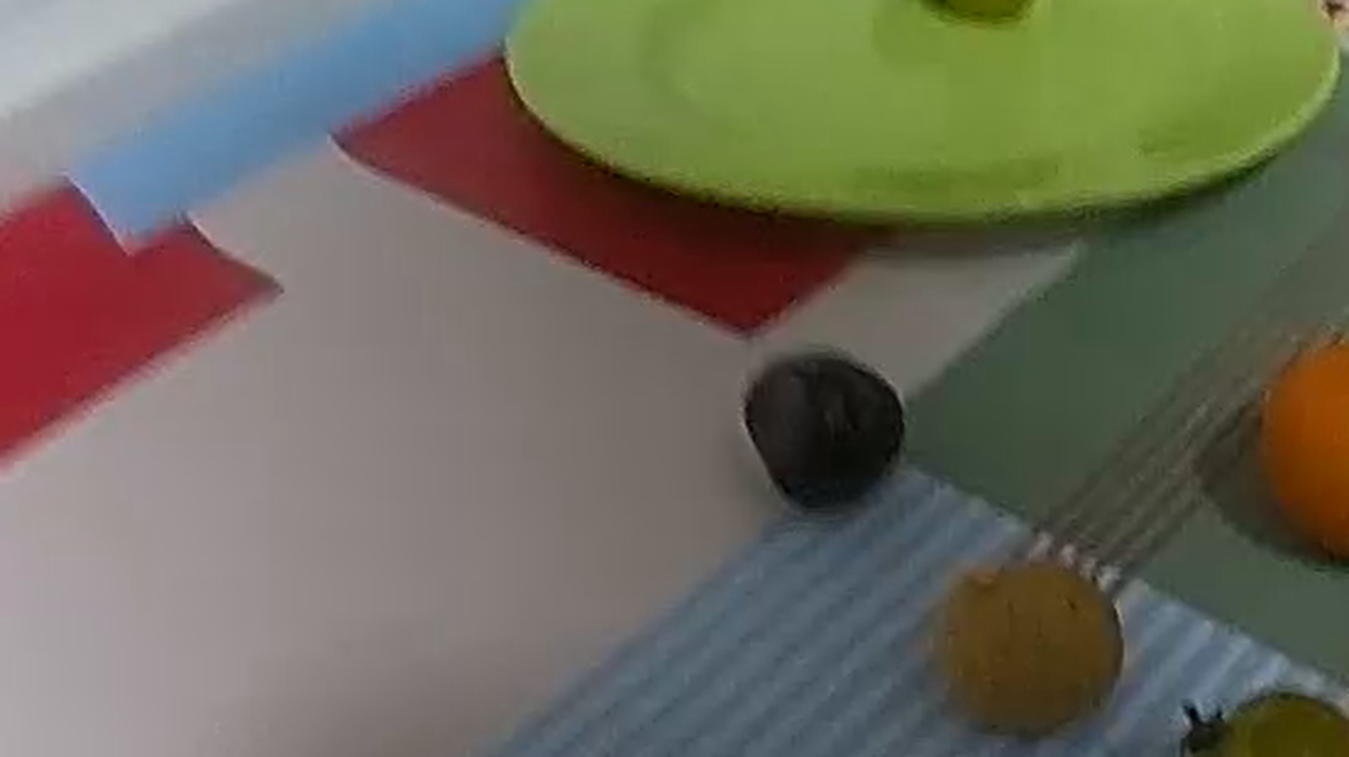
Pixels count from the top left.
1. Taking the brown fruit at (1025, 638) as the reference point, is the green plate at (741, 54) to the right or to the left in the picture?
left
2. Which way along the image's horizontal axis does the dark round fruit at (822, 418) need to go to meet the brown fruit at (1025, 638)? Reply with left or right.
right
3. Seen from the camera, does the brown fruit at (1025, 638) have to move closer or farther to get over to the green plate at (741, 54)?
farther
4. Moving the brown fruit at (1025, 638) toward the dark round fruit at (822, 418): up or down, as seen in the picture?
up
